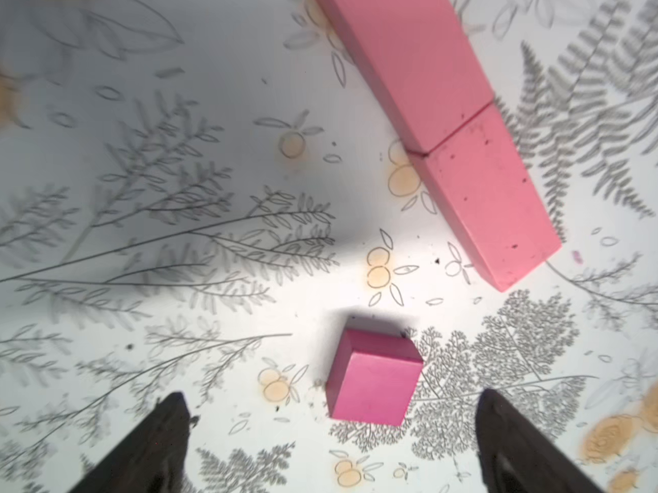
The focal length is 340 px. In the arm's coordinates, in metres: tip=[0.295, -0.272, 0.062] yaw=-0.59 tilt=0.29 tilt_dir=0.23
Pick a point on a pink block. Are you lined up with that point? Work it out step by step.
Pink block: pixel (375, 371)
Where the gripper would land: (305, 321)
Error right in the picture ≈ 0.024 m
Error up in the picture ≈ -0.015 m
Picture right, in the arm's axes = (cos(yaw), sin(yaw)) = (cos(-0.59), sin(-0.59)) = (0.831, -0.556)
Picture up, in the arm's axes = (-sin(yaw), cos(yaw)) = (0.556, 0.831)
Move = error right × picture right + error up × picture up = 0.024 × (0.831, -0.556) + (-0.015) × (0.556, 0.831) = (0.012, -0.026) m
New position = tip + move = (0.295, -0.272) + (0.012, -0.026) = (0.307, -0.298) m
Distance to move = √(0.012² + (-0.026)²) = 0.029 m
Lined up (within 0.02 m)? 0.029 ≥ 0.02, so no
